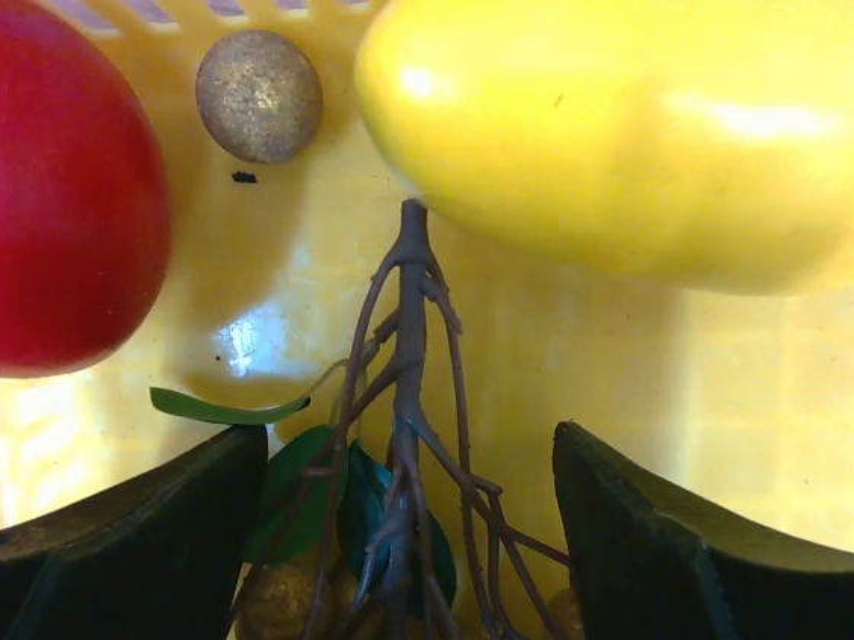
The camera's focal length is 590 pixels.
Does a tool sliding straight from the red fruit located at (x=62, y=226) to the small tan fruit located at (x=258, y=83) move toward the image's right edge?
yes

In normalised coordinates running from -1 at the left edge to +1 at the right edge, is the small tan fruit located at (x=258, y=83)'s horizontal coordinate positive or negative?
negative

